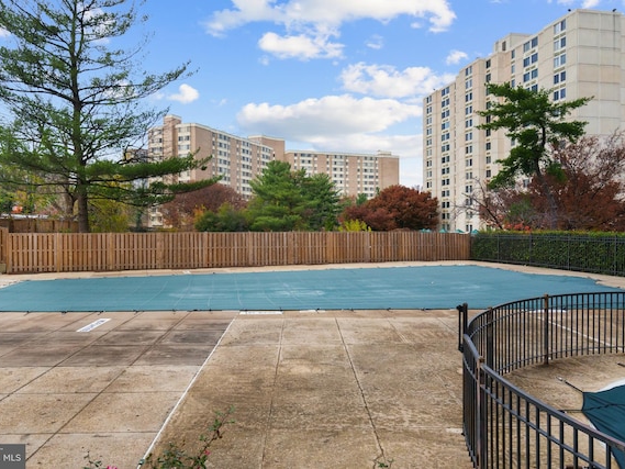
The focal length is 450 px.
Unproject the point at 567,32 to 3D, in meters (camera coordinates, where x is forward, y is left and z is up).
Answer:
(52.83, -29.64, 23.54)

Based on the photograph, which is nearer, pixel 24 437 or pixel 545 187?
pixel 24 437

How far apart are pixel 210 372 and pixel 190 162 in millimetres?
17739

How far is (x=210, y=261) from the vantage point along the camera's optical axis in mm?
23723

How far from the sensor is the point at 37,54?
2047 cm

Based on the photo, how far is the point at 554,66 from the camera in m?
55.5

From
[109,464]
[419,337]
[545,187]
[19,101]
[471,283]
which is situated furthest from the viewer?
[545,187]

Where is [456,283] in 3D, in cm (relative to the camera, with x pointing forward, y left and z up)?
(1622, -517, -178)

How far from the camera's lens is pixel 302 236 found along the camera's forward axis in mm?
25322

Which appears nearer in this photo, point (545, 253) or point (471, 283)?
point (471, 283)

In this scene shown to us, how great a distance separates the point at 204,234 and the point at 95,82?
925cm

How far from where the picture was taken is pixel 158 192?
23.4 metres

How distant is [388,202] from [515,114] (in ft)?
96.9

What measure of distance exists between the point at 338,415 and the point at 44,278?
18.2 m

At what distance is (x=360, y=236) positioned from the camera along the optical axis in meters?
26.4

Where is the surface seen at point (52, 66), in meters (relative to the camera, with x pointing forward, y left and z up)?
(20.73, 12.27, 7.92)

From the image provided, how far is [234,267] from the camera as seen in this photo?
2366 cm

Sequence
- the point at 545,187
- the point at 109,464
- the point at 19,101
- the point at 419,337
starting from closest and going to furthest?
the point at 109,464 → the point at 419,337 → the point at 19,101 → the point at 545,187

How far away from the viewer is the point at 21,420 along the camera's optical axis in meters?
4.49

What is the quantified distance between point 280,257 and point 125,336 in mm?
16709

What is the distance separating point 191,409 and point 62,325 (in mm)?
5874

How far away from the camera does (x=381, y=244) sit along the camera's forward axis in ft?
88.1
